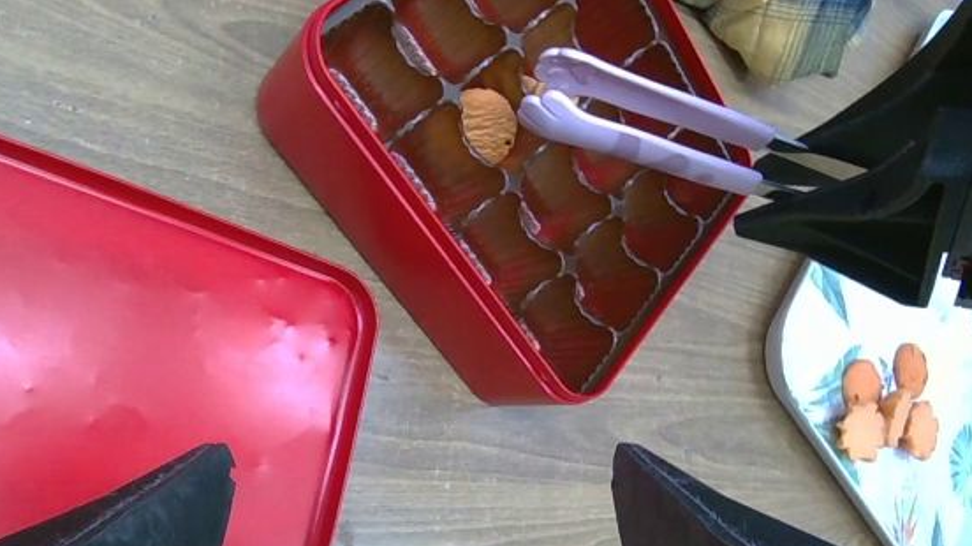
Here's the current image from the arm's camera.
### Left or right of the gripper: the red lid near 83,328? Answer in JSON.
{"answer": "left"}

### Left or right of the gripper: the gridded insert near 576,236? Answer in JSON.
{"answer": "right"}

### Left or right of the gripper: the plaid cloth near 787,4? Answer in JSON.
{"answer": "right"}

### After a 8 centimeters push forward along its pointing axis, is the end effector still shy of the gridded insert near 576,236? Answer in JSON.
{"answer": true}

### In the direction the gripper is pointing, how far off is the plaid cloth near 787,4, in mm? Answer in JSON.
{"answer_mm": 348}

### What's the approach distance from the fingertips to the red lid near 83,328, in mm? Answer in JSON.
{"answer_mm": 86}

